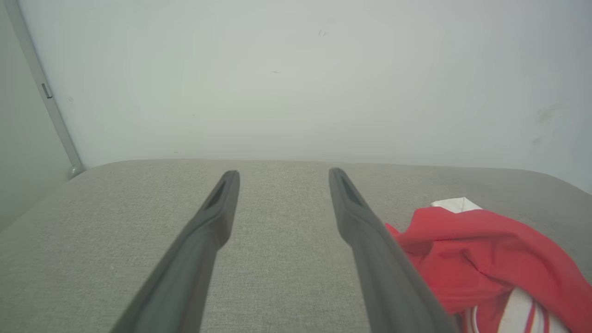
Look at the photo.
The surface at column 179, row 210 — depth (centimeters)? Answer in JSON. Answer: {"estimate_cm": 32}
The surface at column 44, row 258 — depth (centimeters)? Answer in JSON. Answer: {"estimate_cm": 24}
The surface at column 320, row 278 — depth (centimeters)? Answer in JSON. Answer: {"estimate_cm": 24}
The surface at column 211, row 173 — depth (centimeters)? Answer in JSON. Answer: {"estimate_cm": 42}
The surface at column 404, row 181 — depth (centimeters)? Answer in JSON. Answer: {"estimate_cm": 43}
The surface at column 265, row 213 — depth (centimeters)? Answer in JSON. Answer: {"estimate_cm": 32}
